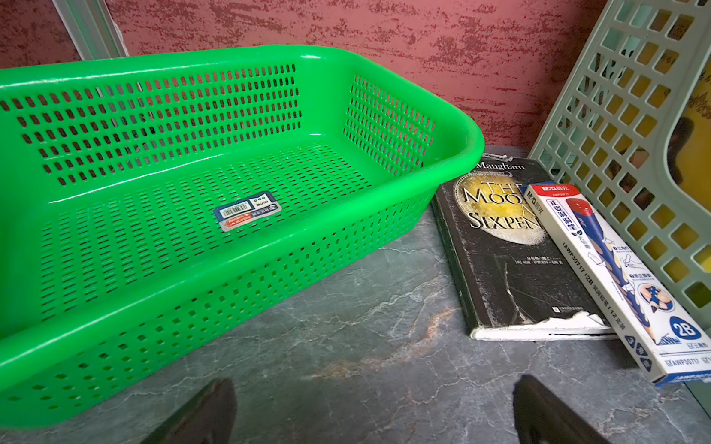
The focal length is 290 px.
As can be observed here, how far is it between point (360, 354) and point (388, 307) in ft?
0.136

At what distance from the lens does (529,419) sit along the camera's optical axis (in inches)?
3.20

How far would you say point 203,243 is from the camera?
253 millimetres

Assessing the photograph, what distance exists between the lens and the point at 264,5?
348 mm

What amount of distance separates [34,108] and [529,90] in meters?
0.535

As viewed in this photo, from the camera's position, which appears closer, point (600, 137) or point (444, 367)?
point (444, 367)

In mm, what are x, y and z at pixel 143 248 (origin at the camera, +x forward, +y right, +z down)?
(246, -172, 21)

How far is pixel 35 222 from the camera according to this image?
258mm

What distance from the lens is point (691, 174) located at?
19.9 cm

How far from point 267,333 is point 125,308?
0.365 feet

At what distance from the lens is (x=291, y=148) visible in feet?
1.214

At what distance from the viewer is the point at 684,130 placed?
0.206m

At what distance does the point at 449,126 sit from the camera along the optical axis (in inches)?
9.63

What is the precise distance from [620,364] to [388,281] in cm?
18.0

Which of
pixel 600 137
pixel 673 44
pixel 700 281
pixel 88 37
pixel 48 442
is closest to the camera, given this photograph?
pixel 48 442

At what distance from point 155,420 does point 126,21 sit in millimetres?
409

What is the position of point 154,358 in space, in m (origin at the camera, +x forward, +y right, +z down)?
(0.164, -0.109, 0.070)

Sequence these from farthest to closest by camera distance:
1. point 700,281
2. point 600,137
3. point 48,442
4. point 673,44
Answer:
1. point 600,137
2. point 673,44
3. point 700,281
4. point 48,442

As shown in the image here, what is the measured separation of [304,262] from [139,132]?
22.5 cm

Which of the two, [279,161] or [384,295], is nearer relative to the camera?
[384,295]

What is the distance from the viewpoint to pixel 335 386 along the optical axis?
183 mm

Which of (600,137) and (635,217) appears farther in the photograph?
(600,137)

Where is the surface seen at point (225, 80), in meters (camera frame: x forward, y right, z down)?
(0.306, -0.131, -0.136)
